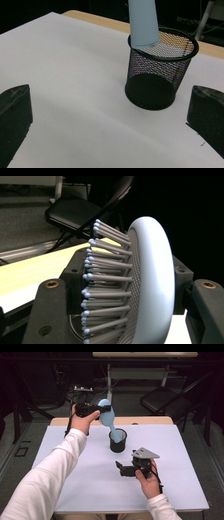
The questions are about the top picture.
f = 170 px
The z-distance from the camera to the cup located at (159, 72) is 22.1cm.
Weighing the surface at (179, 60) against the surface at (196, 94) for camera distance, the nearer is the surface at (196, 94).
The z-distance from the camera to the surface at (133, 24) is 20.0cm.
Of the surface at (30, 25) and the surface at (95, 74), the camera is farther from the surface at (30, 25).
